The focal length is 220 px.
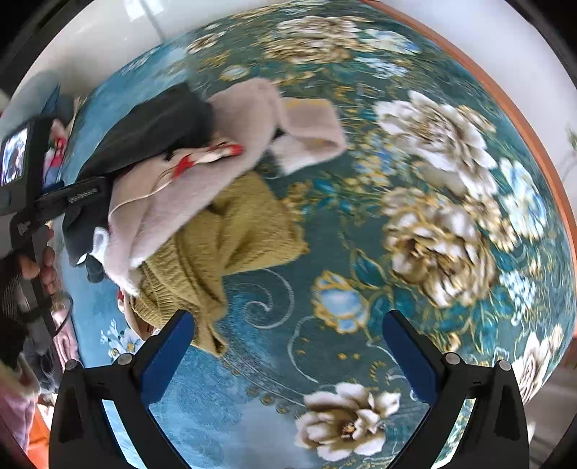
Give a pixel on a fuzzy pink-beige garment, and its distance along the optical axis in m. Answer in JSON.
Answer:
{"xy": [202, 173], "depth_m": 0.201}

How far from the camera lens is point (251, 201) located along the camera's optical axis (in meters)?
0.237

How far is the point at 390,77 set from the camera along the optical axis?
0.300 metres

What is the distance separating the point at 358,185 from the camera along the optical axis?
0.877 ft

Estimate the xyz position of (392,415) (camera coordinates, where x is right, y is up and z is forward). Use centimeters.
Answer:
(13.7, -22.2, 20.3)

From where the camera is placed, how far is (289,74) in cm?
31.4

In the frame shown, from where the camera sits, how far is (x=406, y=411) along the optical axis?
0.200 meters

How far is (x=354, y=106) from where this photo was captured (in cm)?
29.1

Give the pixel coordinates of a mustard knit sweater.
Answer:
[231,231]

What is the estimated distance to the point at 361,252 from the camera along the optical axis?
9.90 inches

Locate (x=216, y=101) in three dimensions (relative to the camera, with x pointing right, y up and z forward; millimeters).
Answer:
(-98, 199, 247)

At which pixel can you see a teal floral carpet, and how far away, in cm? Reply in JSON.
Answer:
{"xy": [397, 144], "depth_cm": 27.3}

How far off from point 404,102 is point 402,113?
0.033 metres

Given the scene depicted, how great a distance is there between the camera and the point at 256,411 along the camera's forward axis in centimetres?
23.5

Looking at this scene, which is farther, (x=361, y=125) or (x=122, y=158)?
(x=361, y=125)

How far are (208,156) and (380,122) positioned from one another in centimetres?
25.8

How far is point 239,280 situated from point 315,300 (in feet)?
0.305

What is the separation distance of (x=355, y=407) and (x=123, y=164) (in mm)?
398
